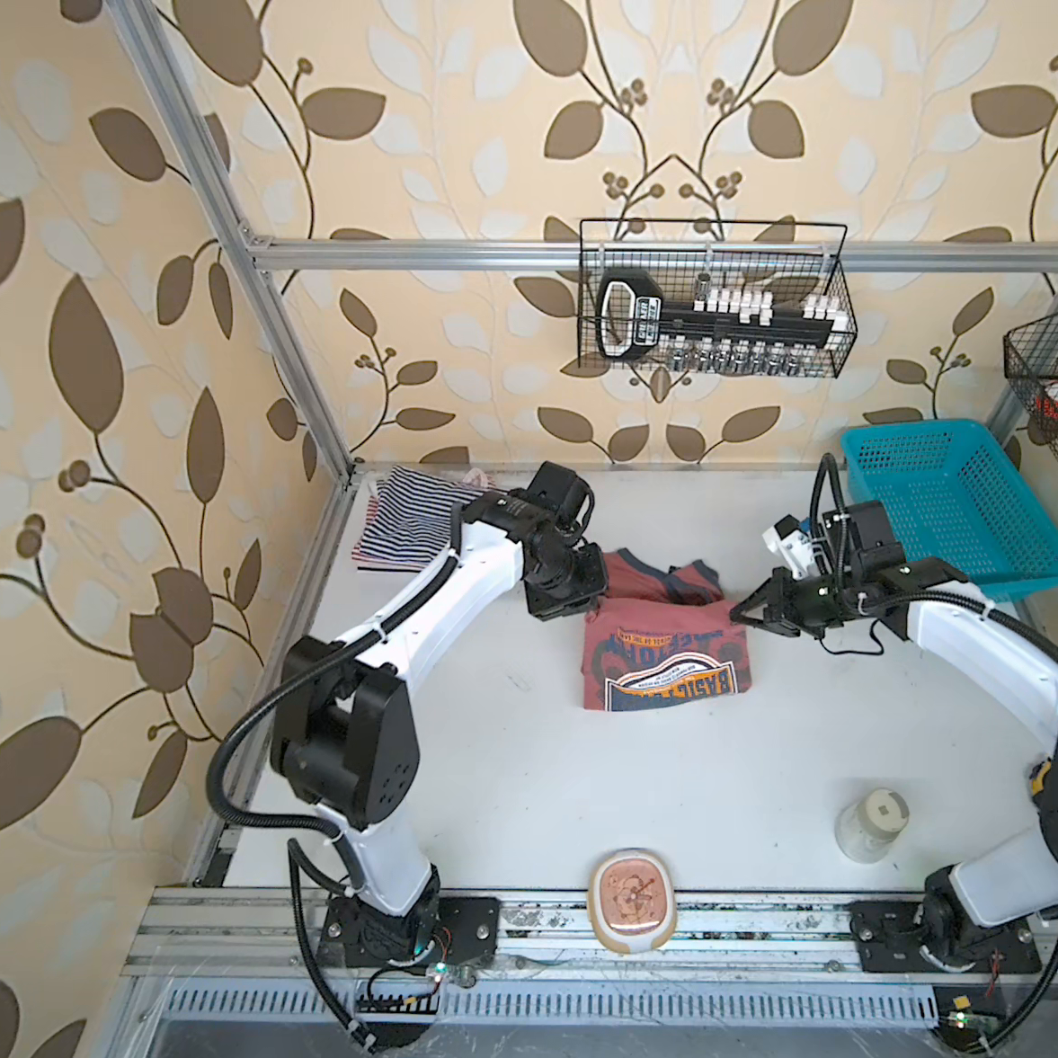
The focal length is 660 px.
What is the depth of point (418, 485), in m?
1.11
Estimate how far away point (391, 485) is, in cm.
109.4
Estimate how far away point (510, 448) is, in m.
1.23
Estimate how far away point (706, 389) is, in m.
1.14
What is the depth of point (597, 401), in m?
1.15
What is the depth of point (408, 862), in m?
0.62
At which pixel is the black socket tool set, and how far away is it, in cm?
(722, 330), 84.5 cm
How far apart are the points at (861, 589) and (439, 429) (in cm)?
81.9
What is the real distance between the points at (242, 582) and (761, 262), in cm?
86.9
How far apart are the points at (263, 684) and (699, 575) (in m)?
0.69
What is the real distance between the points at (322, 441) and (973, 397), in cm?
115.2
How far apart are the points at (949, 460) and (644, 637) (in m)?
0.70
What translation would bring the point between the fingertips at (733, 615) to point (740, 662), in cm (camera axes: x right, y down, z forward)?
1.3, 6.5, 2.6
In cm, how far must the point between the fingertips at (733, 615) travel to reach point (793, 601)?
10.6
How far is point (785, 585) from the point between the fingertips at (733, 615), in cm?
10.7
